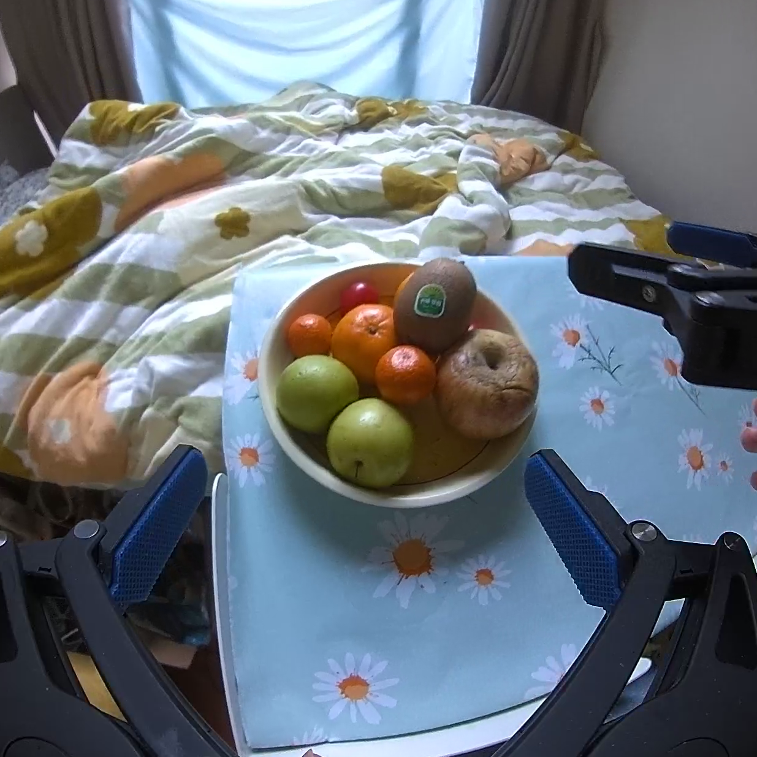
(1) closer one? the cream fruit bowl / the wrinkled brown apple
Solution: the wrinkled brown apple
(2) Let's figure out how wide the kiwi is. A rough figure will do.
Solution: approximately 49 millimeters
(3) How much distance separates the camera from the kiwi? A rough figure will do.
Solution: approximately 230 millimeters
